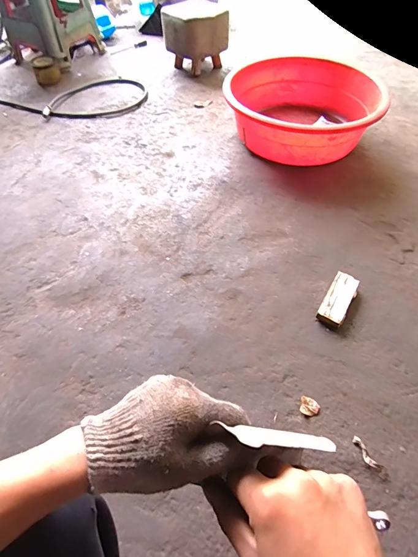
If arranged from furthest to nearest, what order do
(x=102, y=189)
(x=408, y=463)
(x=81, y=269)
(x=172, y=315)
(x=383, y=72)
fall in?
1. (x=383, y=72)
2. (x=102, y=189)
3. (x=81, y=269)
4. (x=172, y=315)
5. (x=408, y=463)

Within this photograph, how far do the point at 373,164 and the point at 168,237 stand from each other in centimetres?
78.2

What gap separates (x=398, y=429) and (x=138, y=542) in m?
0.54

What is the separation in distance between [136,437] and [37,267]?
33.94 inches

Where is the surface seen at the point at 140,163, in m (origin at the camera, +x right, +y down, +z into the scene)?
(-0.257, -0.429, 1.276)

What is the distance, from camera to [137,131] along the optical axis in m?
1.42

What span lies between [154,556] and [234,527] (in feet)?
1.53

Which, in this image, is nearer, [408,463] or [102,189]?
[408,463]

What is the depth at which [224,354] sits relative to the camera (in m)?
0.81

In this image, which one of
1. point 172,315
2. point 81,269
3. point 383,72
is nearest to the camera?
point 172,315

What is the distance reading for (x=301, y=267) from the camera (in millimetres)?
949

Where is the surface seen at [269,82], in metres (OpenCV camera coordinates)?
(0.249, -0.802, 1.396)

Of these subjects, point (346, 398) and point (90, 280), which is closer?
point (346, 398)

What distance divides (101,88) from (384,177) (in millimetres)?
1376

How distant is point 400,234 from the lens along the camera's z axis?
1.01m

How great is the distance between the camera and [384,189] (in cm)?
113.4

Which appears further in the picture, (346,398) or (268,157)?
(268,157)

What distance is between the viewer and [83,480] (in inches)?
9.37

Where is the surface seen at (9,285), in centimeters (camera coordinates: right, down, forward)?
(-54.5, 1.9, 93.4)

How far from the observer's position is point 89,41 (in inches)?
73.60

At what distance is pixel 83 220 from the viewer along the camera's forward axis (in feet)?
3.58

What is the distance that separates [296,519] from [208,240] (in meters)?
0.86

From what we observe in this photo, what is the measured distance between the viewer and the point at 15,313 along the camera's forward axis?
88.1 cm
